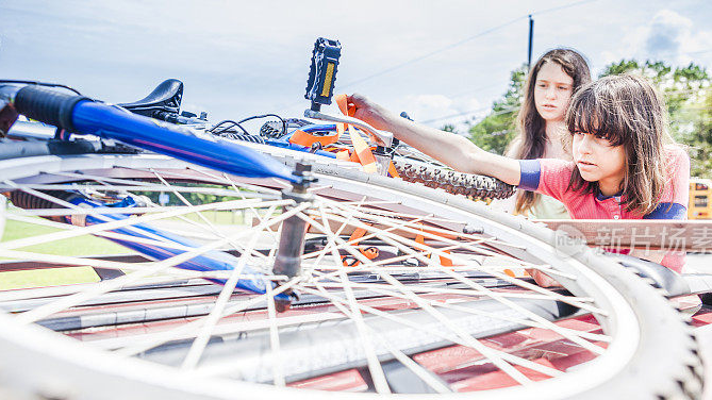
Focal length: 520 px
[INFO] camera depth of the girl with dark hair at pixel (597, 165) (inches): 39.6
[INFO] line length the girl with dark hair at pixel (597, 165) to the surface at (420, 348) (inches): 23.7
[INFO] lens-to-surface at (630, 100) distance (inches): 37.8
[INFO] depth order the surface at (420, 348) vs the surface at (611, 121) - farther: surface at (611, 121)
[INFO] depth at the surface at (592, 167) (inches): 39.8
